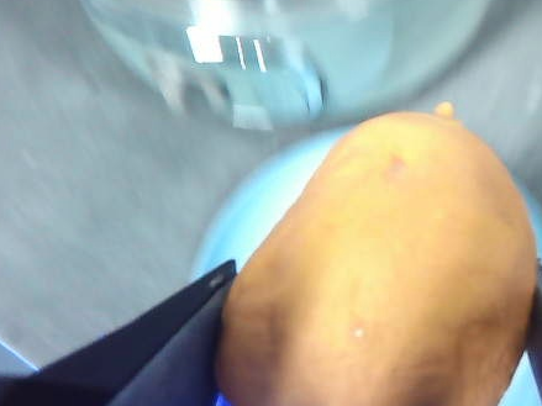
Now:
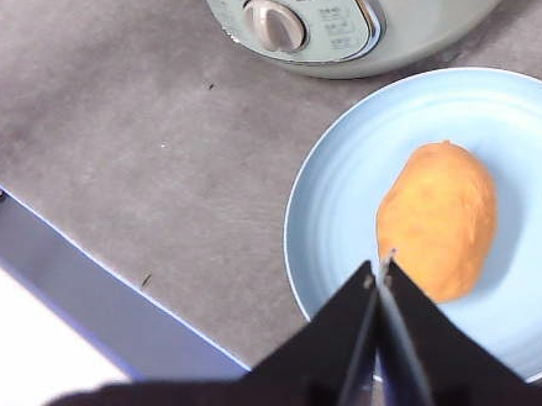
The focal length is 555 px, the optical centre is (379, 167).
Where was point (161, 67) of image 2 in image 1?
[25, 42]
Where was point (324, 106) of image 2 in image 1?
[238, 139]
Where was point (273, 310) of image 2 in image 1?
hidden
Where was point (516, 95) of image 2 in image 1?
hidden
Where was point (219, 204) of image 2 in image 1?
[106, 248]
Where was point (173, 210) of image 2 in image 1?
[47, 248]
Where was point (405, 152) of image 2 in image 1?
hidden
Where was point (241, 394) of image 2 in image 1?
on the gripper
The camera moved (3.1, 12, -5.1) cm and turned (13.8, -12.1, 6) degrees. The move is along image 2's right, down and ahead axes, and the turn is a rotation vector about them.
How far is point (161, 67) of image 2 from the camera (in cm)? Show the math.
Match in image 1: (25, 42)
Lens distortion: small
Corrected for the turn = (25, 42) rotated by (-13.8, 12.1, -6) degrees = (174, 211)
Disparity in y = 211 - 67 = 144 px
Pixels from centre = 211 - 167 = 44 px
Depth = (focal length * move down - pixels from centre * move ahead) / disparity = (555 * 12 - 44 * (-5.1)) / 144 = (6660 - (-224.4)) / 144 = 6884.4 / 144 = 47.8 cm
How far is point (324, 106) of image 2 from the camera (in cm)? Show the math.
Match in image 1: (238, 139)
Lens distortion: small
Corrected for the turn = (238, 139) rotated by (-13.8, 12.1, -6) degrees = (362, 282)
Disparity in y = 282 - 106 = 176 px
Pixels from centre = 282 - 167 = 115 px
Depth = (focal length * move down - pixels from centre * move ahead) / disparity = (555 * 12 - 115 * (-5.1)) / 176 = (6660 - (-586.5)) / 176 = 7246.5 / 176 = 41.2 cm
